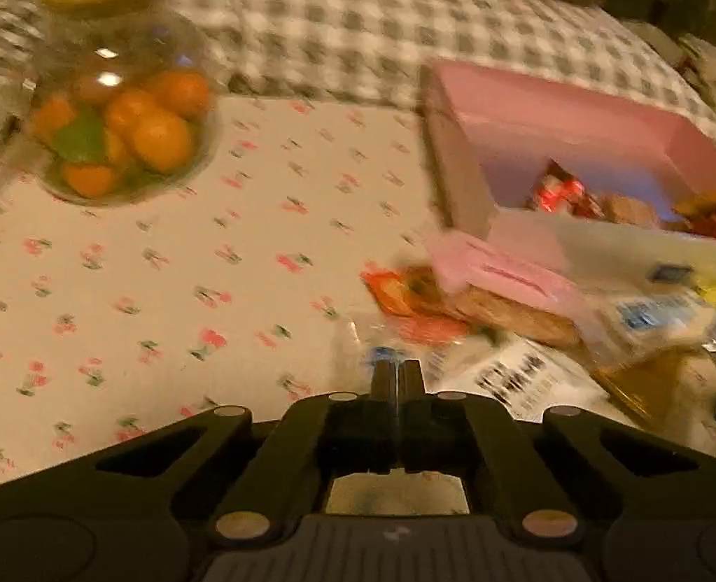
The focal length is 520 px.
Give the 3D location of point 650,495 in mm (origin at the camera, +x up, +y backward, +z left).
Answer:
(-29, -60, -40)

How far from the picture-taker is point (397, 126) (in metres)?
0.375

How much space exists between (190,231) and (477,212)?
0.155 metres

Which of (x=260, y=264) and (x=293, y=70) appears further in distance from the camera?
(x=293, y=70)

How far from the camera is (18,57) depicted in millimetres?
297

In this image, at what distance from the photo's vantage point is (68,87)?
241 millimetres

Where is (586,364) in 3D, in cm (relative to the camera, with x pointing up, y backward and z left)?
(-3.6, -22.7, -10.6)

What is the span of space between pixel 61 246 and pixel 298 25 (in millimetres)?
238

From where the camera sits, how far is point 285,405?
0.215 metres

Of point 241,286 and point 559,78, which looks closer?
point 241,286

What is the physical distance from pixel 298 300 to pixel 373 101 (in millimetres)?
207

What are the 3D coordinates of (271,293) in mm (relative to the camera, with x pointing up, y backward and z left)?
(-1, -257, 43)

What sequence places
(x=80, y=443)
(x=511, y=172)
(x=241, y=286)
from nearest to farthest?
(x=80, y=443) → (x=241, y=286) → (x=511, y=172)

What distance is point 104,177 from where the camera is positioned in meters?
0.272

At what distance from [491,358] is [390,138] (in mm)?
202

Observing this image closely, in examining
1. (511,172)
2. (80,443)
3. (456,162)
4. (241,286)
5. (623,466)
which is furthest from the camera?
(511,172)

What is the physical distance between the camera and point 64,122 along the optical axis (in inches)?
9.82

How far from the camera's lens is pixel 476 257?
221 millimetres

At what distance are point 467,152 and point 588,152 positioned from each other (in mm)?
178

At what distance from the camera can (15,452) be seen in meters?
0.177

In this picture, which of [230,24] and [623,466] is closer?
[623,466]

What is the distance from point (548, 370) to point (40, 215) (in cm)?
29.2

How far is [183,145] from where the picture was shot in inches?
11.59
